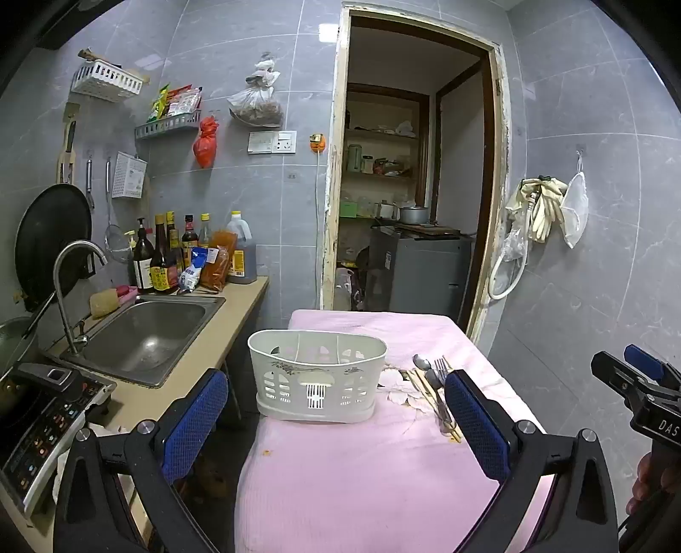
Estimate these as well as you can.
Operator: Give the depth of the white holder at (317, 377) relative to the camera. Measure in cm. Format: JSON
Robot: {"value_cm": 32.5}
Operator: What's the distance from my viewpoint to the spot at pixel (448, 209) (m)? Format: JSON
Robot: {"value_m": 1.720}
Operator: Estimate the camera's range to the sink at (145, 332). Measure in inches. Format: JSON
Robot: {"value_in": 27.4}
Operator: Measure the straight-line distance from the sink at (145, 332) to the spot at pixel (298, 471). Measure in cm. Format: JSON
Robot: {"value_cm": 72.4}
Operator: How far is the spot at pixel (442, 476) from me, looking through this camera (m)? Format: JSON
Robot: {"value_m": 0.268}
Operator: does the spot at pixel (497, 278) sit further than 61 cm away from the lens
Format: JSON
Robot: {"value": true}
